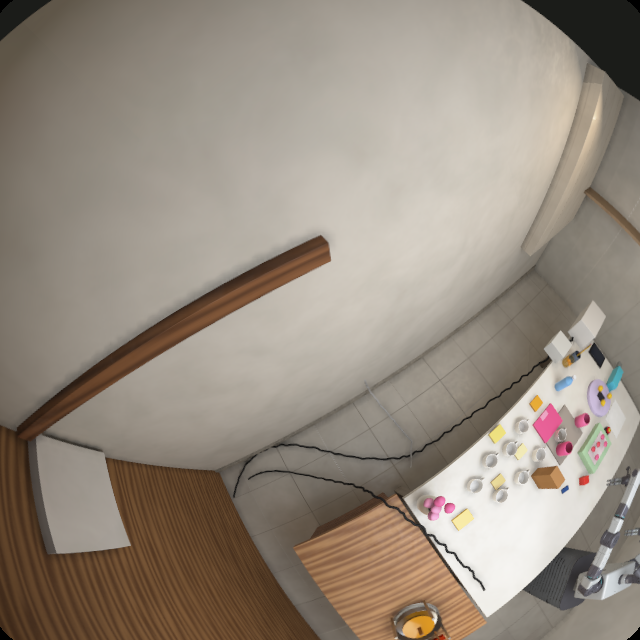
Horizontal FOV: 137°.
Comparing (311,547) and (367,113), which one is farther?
(311,547)

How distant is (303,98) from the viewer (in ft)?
1.236

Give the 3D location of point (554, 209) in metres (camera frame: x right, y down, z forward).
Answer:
(1.668, -0.786, 1.265)

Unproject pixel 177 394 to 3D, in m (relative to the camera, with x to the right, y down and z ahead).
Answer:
(-0.535, 0.280, 0.881)

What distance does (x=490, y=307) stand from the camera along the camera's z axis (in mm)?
2602

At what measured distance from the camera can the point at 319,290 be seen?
2.818ft

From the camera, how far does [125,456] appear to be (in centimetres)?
103.8

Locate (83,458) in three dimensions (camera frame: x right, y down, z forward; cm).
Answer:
(-102.0, 59.7, 71.8)

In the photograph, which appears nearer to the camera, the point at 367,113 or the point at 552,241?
the point at 367,113

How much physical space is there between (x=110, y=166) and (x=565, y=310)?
13.438ft

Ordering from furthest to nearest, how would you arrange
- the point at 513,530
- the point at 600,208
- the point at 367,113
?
the point at 600,208 → the point at 513,530 → the point at 367,113

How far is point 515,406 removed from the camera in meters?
1.410

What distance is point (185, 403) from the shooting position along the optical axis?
0.955 m

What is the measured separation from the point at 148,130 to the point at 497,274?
2.401m

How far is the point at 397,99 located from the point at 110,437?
1557 mm

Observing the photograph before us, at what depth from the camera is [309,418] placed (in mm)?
2054

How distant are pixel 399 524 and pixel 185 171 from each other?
179.2cm

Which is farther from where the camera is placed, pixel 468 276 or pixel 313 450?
pixel 313 450

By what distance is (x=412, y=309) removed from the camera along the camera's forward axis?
4.610 ft

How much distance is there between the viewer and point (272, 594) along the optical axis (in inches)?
50.75

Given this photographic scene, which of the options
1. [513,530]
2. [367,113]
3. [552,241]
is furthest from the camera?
[552,241]

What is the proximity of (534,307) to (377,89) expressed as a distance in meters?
3.264

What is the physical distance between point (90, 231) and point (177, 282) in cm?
24.1
